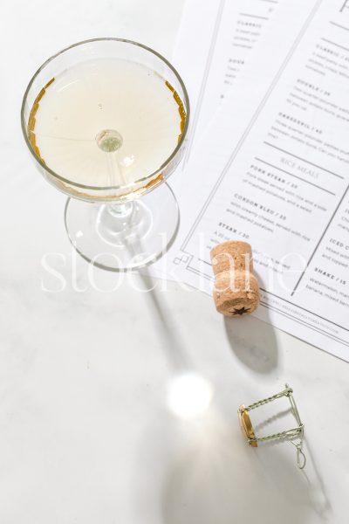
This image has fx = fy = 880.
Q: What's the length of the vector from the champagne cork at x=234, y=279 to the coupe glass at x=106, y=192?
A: 0.102 meters
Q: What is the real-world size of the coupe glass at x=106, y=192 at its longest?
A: 0.141 meters
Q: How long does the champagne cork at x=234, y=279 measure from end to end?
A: 0.047 meters
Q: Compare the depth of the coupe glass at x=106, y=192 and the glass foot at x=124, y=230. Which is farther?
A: the glass foot
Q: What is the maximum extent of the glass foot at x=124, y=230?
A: 0.074 meters
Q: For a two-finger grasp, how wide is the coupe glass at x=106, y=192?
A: 0.091 meters
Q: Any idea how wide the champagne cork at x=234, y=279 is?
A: 0.026 meters
